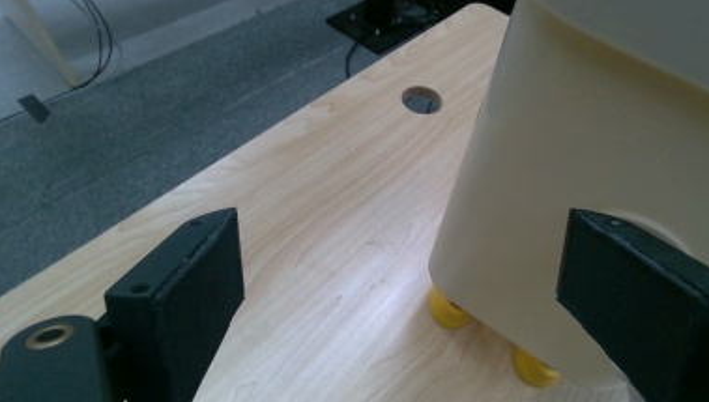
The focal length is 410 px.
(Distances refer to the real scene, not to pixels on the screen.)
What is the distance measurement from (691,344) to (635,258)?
0.054 ft

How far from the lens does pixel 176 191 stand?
0.392 meters

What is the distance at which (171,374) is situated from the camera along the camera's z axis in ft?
0.221

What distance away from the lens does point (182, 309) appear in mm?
71

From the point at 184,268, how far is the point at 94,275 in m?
0.327

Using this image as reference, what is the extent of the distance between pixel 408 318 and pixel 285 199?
0.161 meters

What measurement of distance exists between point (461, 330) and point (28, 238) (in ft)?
3.916

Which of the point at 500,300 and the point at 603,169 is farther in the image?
the point at 500,300

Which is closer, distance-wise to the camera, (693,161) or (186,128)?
(693,161)

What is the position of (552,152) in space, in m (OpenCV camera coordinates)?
(0.077, -0.019, 0.155)

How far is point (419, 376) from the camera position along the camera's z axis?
0.306 meters

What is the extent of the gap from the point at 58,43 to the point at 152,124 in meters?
0.593

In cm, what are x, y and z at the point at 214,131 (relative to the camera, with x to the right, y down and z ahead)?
(-45.1, -22.3, 132.4)

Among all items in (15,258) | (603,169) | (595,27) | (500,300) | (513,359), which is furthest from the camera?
(15,258)

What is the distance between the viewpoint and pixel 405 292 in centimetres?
34.6

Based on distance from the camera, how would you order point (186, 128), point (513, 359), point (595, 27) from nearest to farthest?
point (595, 27) → point (513, 359) → point (186, 128)

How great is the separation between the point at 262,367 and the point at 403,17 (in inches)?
67.34

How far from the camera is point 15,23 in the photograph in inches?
58.10

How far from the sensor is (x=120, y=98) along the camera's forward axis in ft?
4.554

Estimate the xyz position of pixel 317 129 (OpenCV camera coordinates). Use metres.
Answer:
(-0.041, -0.078, 0.449)

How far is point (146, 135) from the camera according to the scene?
4.267 ft

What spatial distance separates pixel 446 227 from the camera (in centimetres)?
24.0

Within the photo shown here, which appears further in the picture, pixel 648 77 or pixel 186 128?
pixel 186 128
